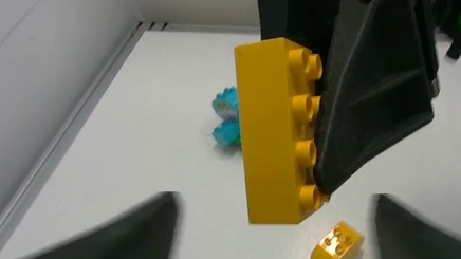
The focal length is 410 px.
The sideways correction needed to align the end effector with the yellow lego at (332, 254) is 5.4 centimetres to the right.
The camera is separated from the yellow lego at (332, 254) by 46.5 centimetres.
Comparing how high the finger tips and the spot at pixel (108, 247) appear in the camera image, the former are higher.
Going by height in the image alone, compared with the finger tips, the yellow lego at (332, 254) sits lower.
